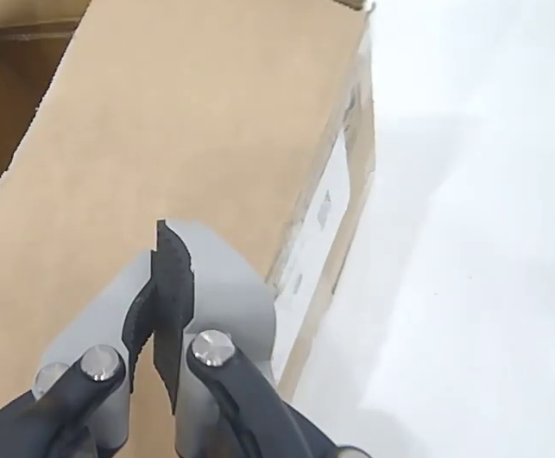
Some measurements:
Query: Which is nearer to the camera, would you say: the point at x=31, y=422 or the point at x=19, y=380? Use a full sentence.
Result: In the comparison between the point at x=31, y=422 and the point at x=19, y=380, the closer to the camera is the point at x=31, y=422.
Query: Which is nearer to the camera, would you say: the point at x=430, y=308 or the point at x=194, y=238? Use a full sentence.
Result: In the comparison between the point at x=430, y=308 and the point at x=194, y=238, the closer to the camera is the point at x=194, y=238.
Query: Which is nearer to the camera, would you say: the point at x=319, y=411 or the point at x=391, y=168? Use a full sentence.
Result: In the comparison between the point at x=319, y=411 and the point at x=391, y=168, the closer to the camera is the point at x=319, y=411.
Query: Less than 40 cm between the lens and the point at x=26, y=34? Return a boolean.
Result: True
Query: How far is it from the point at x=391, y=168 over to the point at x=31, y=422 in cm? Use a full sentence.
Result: From the point at x=391, y=168 to the point at x=31, y=422 it is 32.4 cm.
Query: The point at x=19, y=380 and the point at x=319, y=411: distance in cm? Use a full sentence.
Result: From the point at x=19, y=380 to the point at x=319, y=411 it is 21.4 cm.
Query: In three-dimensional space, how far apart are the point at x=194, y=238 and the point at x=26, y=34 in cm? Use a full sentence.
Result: Taking depth into account, the point at x=194, y=238 and the point at x=26, y=34 are 28.9 cm apart.
